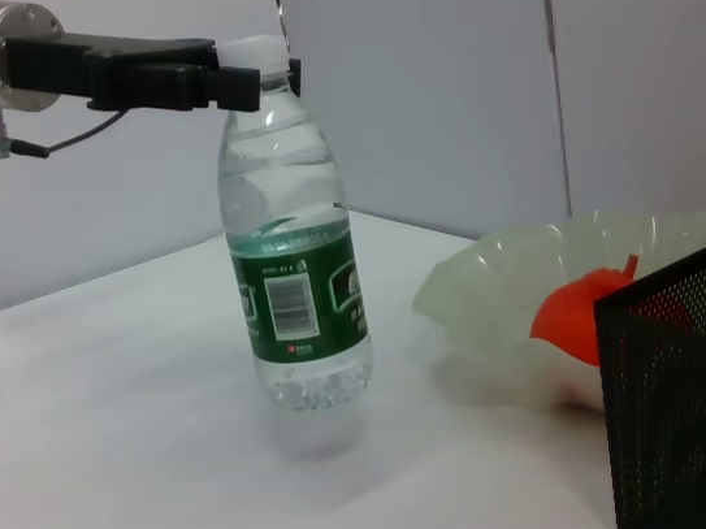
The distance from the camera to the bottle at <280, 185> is 14.7 in.
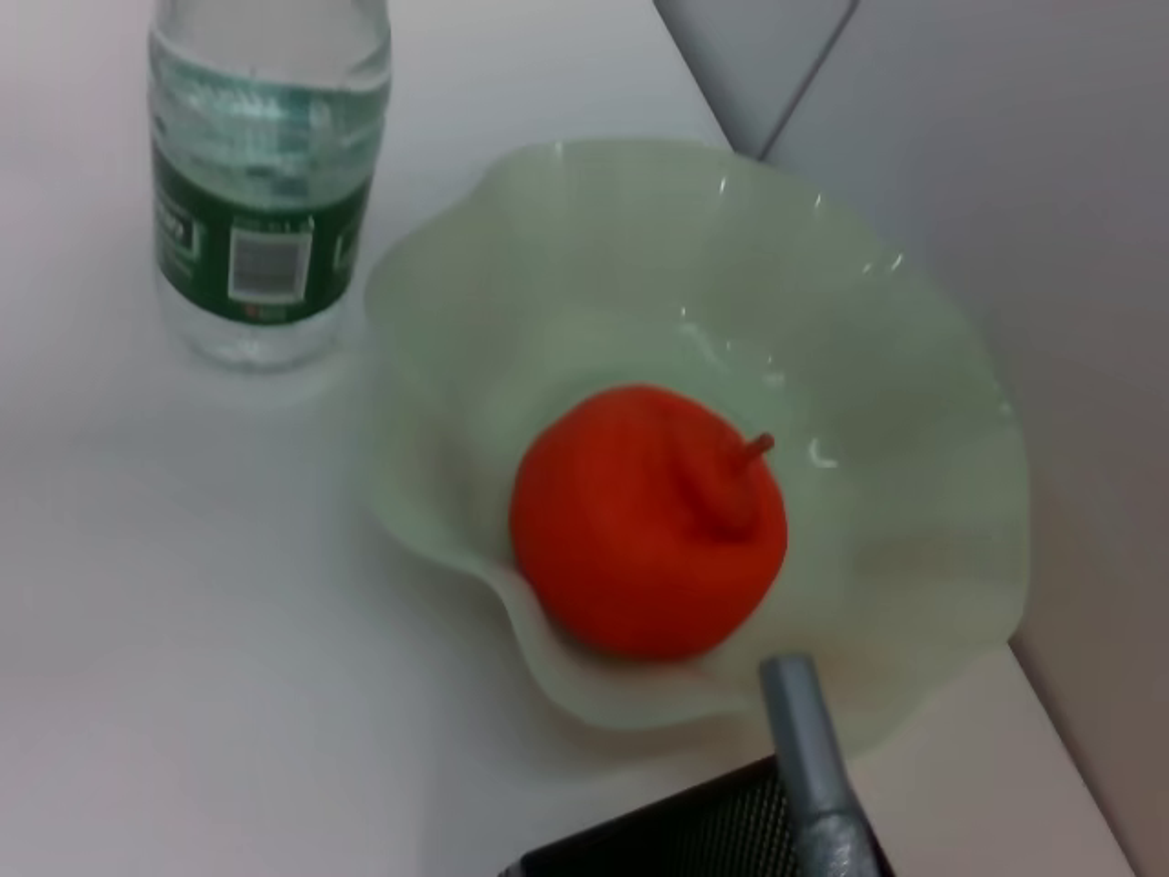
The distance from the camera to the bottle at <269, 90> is 10.3 in.
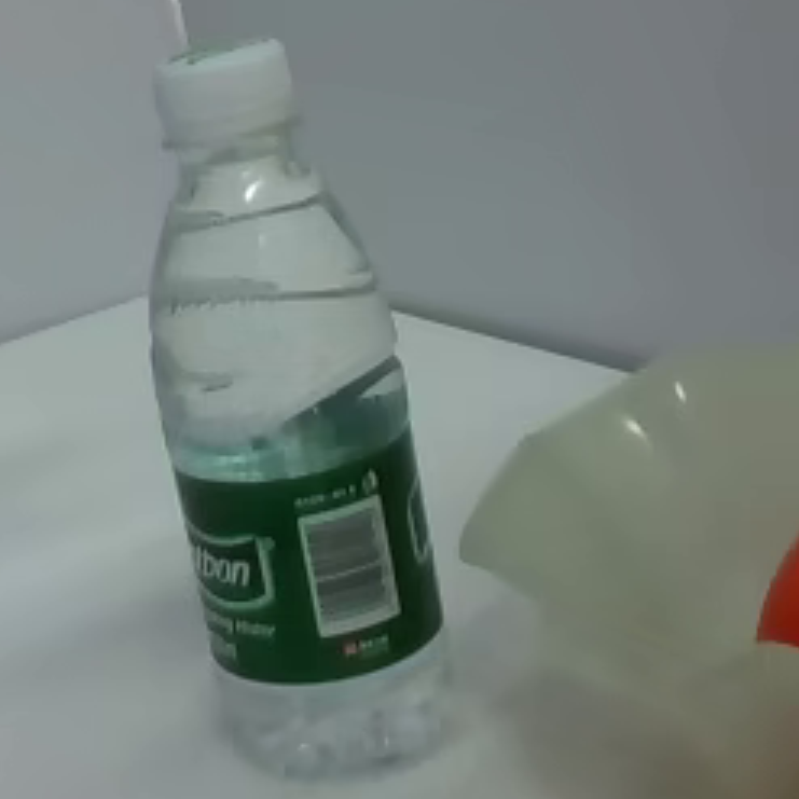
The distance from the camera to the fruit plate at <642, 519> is 20.2 in.
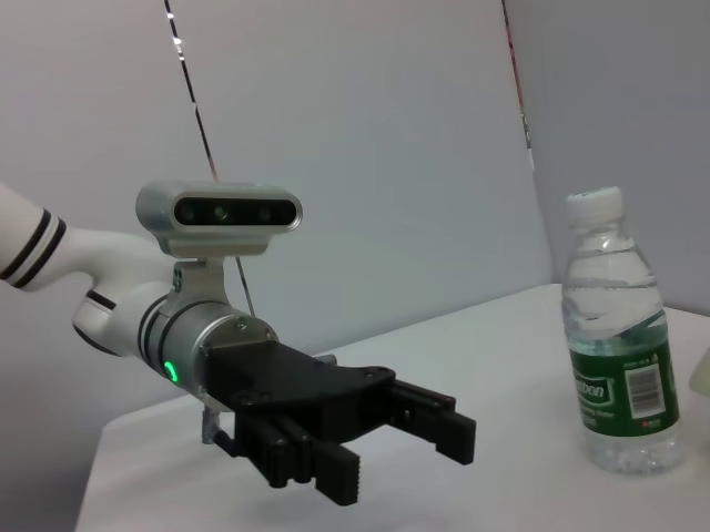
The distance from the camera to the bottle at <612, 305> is 15.8 in.
